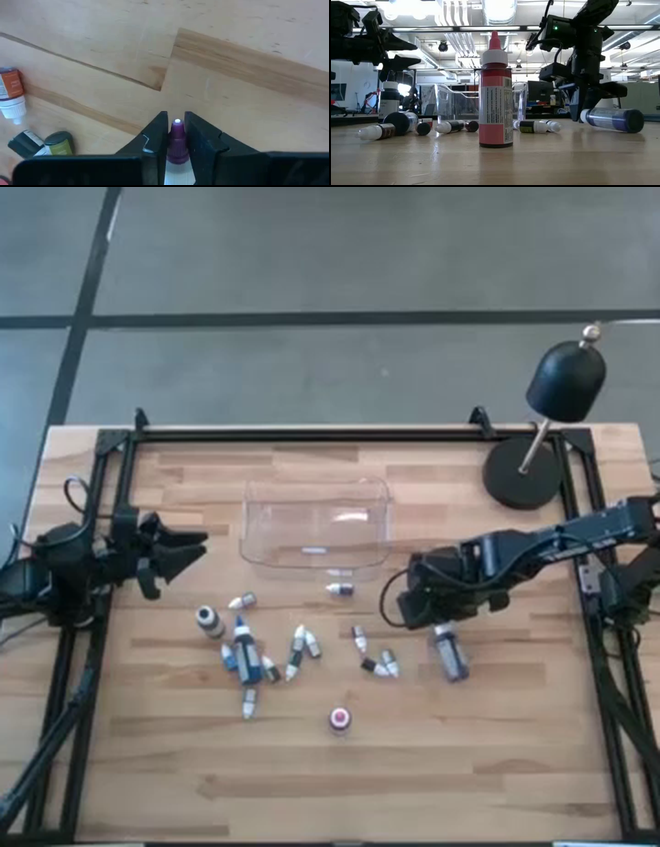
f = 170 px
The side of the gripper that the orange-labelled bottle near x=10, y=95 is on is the left.
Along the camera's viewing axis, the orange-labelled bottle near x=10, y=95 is 13 cm out.
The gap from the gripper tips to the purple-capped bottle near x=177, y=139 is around 2 cm.
